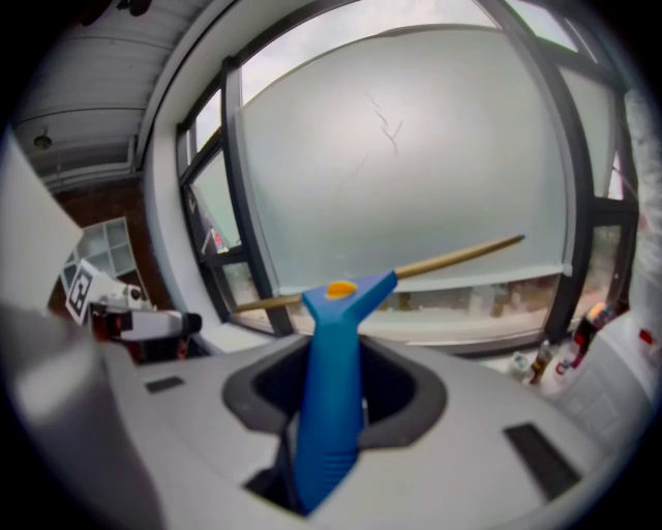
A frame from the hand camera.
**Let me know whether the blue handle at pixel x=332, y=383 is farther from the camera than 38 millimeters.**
Yep

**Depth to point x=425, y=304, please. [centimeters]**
About 87.8 centimeters

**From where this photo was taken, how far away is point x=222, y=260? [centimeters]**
About 106.9 centimeters

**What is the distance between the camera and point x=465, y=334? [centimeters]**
About 66.1 centimeters

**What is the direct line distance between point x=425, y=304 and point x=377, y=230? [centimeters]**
About 61.4 centimeters

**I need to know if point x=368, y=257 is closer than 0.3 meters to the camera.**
Nope

